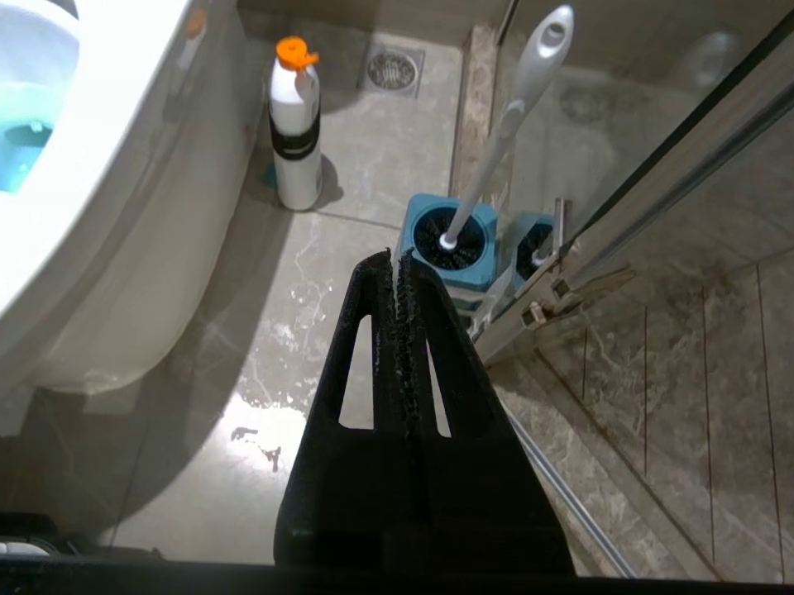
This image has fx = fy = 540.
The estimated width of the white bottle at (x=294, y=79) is 6 cm.
